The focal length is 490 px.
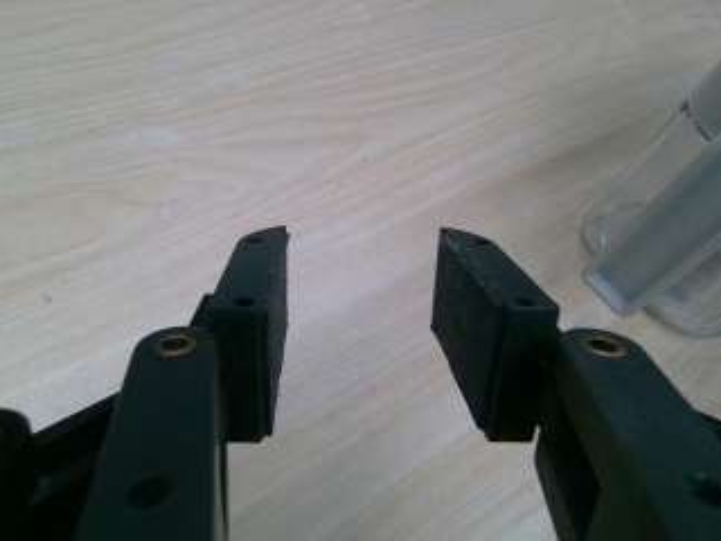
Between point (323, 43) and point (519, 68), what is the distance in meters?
0.123

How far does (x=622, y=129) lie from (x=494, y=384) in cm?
26.4

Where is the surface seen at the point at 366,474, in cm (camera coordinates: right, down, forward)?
(0.1, 6.0, 14.5)

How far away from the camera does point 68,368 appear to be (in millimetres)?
142

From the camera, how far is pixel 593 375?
0.229ft

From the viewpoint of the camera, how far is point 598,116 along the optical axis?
29.4 cm

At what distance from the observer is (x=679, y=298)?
19.3cm

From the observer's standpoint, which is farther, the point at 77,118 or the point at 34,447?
the point at 77,118

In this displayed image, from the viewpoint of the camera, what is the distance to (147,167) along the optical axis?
196 mm

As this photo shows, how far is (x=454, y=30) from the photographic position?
1.053ft

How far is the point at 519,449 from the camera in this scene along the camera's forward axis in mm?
160

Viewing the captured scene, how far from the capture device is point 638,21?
391mm

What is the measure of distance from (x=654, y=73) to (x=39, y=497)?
0.407 m

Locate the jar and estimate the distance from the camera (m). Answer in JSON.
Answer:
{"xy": [699, 226], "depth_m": 0.148}

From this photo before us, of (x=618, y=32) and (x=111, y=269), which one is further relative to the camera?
(x=618, y=32)

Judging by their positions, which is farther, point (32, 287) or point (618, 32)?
point (618, 32)

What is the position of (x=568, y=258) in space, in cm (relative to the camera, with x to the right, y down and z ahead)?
(9.0, -0.5, 21.8)

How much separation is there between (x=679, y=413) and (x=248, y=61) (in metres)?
0.249
